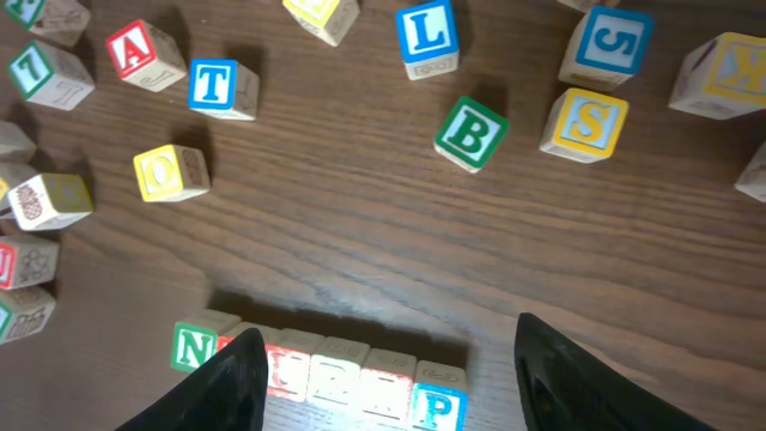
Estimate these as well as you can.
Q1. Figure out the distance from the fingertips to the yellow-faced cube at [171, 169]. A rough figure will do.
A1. around 20 centimetres

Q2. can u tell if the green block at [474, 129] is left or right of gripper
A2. right

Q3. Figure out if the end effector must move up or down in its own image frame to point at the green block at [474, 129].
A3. up

